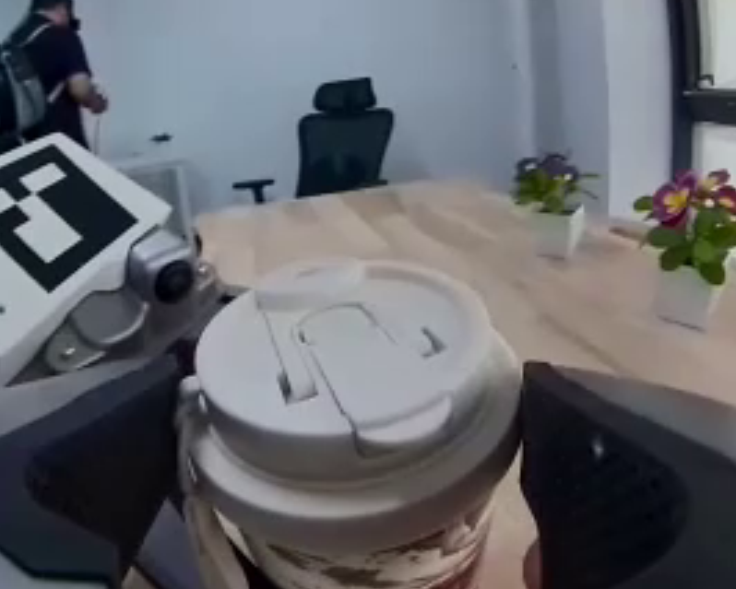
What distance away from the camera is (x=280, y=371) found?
9.1 centimetres

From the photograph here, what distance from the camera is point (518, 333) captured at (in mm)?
437

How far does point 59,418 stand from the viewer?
0.06m

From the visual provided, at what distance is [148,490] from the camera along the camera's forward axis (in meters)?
0.08

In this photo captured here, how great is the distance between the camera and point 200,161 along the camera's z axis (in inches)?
111.18

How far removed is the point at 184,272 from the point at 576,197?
1.830 ft

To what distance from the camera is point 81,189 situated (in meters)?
0.14

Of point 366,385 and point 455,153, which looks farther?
point 455,153

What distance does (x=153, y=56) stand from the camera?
2.52 metres

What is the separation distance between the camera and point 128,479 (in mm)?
73

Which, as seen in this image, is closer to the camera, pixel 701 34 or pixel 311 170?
pixel 701 34

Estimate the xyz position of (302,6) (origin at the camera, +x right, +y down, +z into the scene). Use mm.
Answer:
(-412, -1829, 2232)

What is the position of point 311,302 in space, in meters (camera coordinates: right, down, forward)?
(-0.014, 0.002, 0.108)

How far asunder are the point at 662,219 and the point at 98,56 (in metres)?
3.73

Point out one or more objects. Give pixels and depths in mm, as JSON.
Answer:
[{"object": "matte white round lid", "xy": [350, 388], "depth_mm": 86}]

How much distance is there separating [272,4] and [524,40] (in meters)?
1.67

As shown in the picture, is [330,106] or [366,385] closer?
[366,385]

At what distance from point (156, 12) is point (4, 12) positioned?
1106mm
